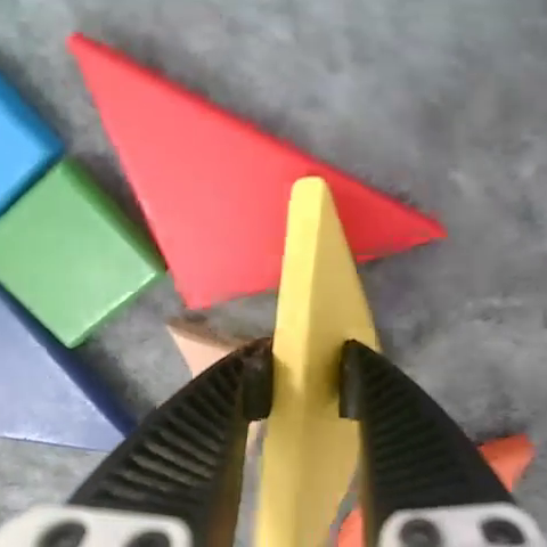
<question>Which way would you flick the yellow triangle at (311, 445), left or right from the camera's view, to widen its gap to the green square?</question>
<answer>right</answer>
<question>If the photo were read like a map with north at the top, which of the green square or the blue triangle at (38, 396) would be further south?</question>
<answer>the blue triangle</answer>
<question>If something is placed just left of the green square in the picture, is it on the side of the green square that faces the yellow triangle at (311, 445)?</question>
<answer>no</answer>
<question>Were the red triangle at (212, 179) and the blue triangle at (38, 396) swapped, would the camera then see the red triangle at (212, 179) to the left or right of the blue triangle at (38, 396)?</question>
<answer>left</answer>
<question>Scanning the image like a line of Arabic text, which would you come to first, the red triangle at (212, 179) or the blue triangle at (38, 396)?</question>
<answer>the red triangle</answer>
